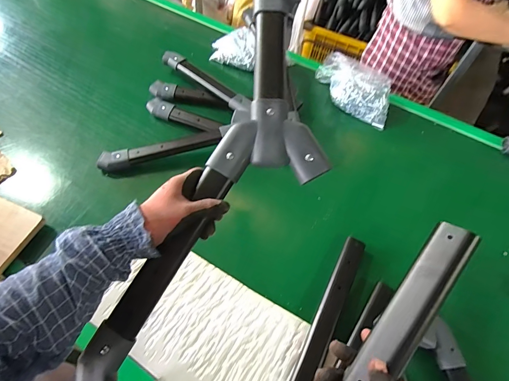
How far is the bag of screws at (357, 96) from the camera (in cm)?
100.4
